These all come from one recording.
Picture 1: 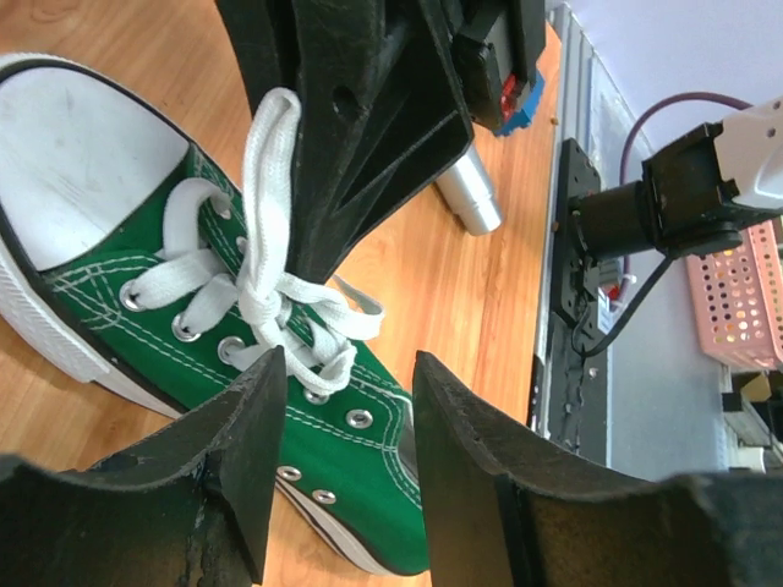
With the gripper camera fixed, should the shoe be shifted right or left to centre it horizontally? Right.
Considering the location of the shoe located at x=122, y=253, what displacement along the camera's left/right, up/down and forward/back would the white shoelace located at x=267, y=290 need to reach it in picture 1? Left 1.7 inches / up 0.4 inches / forward 0.1 inches.
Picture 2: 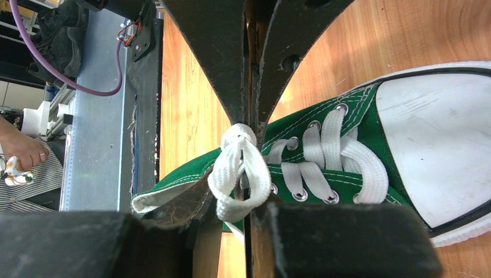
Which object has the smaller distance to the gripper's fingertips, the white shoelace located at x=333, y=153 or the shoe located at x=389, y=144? The white shoelace.
